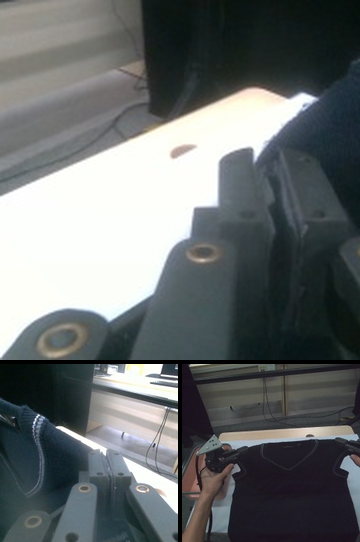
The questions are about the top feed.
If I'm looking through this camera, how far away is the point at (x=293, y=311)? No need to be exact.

8 centimetres.

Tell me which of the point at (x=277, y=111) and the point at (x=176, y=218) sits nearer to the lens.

The point at (x=176, y=218).

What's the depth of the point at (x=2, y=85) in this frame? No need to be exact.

155 centimetres.

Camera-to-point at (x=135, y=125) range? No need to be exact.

195 centimetres.

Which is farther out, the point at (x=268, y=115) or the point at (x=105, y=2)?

The point at (x=105, y=2).

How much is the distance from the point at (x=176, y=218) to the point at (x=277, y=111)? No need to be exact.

28 centimetres.

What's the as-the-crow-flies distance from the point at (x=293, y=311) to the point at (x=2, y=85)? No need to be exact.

163 centimetres.

